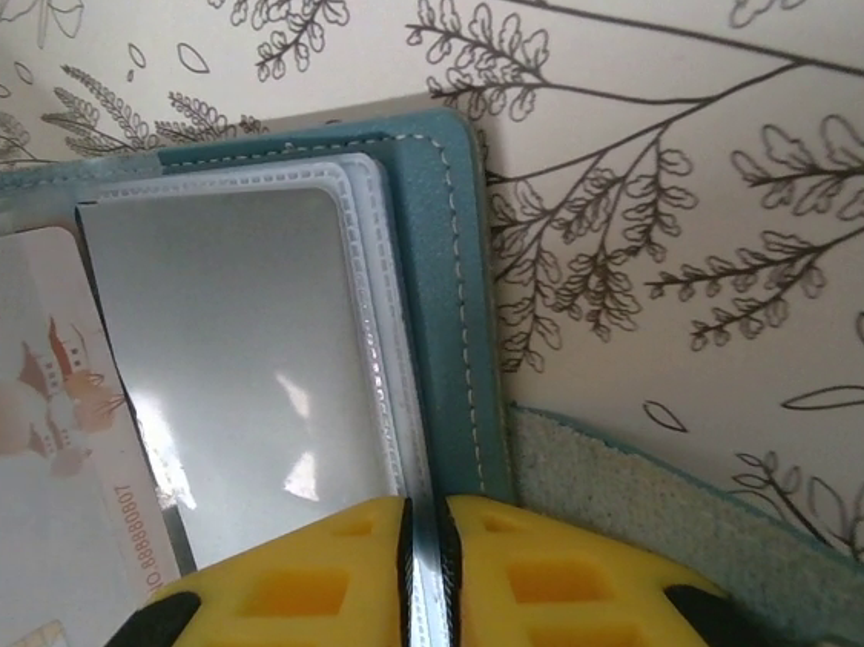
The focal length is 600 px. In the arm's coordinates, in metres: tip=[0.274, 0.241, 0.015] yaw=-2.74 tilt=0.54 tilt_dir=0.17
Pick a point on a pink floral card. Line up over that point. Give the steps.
Pink floral card: pixel (48, 546)
Spot straight below the gripper: (431, 522)
Error right in the image ≈ -0.075 m
Error up in the image ≈ -0.019 m
Image right, in the arm's axes = (cos(yaw), sin(yaw)) = (cos(-2.74), sin(-2.74)) = (-0.920, -0.391)
Image up, in the arm's axes = (-sin(yaw), cos(yaw)) = (0.391, -0.920)
Move = error right × image right + error up × image up = -0.075 × (-0.920, -0.391) + (-0.019) × (0.391, -0.920) = (0.062, 0.047) m
New position = tip + move = (0.274, 0.241) + (0.062, 0.047) = (0.336, 0.288) m
Length of the move = √(0.062² + 0.047²) = 0.078 m
Lined up before moving (within 0.02 m)? 0.078 ≥ 0.02, so no
